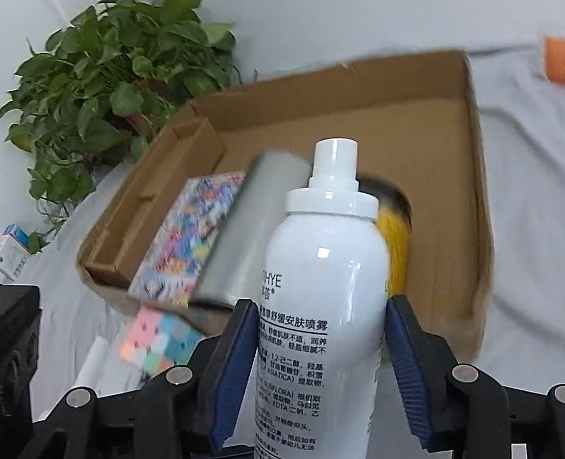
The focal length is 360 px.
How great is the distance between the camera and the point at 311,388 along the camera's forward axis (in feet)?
0.326

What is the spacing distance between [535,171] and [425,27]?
1.168 feet

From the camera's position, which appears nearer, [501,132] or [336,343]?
[336,343]

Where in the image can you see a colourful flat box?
[191, 246]

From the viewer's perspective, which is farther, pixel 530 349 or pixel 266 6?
pixel 266 6

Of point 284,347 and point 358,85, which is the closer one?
point 284,347

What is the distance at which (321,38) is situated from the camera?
595mm

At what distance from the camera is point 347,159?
0.375ft

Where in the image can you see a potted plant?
(119,67)

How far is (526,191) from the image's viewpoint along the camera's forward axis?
291 mm

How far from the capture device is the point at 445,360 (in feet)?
0.260

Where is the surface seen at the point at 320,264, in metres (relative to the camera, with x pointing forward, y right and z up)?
(0.101, 0.011, -0.010)

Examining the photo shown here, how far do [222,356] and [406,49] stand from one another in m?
0.632

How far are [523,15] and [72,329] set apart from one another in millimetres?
892

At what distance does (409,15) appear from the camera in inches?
19.50

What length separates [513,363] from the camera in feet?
0.681

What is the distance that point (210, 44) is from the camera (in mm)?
621

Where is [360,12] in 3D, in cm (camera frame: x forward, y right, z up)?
(52.4, 12.7, 38.1)

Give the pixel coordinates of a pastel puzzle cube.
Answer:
[159, 338]

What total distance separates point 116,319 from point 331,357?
42.8cm

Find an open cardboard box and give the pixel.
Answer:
(476, 171)
